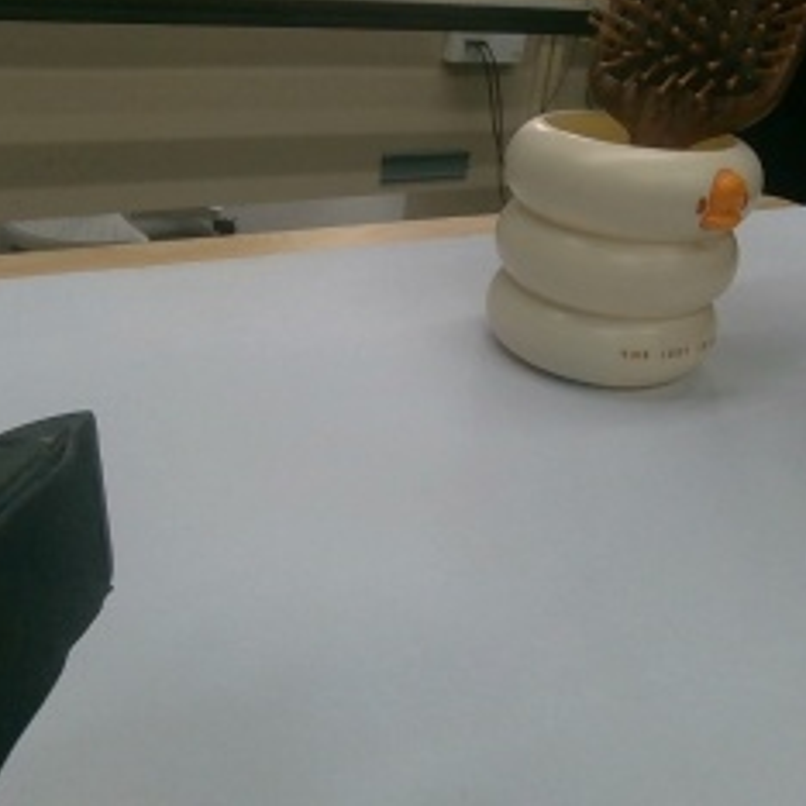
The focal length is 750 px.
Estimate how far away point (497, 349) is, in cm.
34.5
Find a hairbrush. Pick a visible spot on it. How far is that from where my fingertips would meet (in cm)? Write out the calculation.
Where the fingertips would meet: at (443, 442), depth ≈ 11.4 cm
Hairbrush: at (700, 39), depth ≈ 28.8 cm
Forward = object depth - fingertip depth = 28.8 - 11.4 = 17.4 cm
Right of the fingertips ≈ 11.5 cm
Down from the fingertips ≈ -14.5 cm
Distance = sqrt(forward^2 + right^2 + down^2) = sqrt(17.4^2 + 11.5^2 + (-14.5)^2) = 25.4 cm
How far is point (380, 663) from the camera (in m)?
0.188
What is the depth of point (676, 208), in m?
0.273
